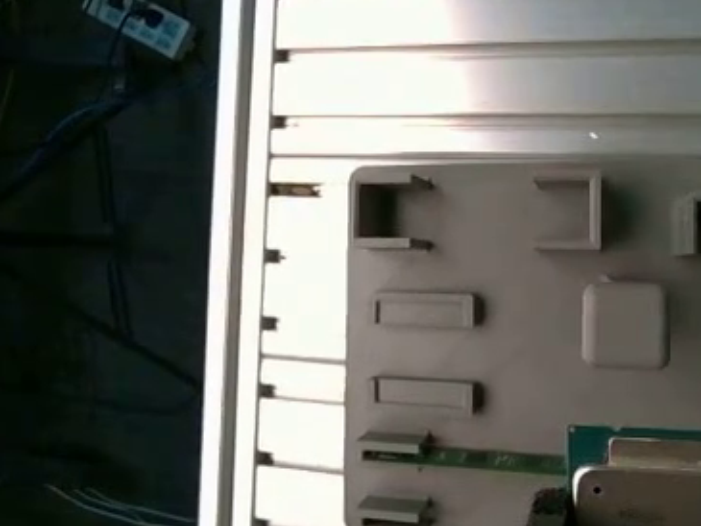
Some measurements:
Operator: Which has the lower depth value, the point at [262, 191] or the point at [594, 262]?
A) the point at [262, 191]
B) the point at [594, 262]
Robot: B
Operator: Where along the depth axis is the point at [362, 348], counting from the camera?
A) 637 mm
B) 394 mm
C) 1668 mm
D) 1031 mm
Robot: B
Operator: What distance is the point at [164, 382] from the camera at?
A) 1355 mm
B) 769 mm
Robot: A
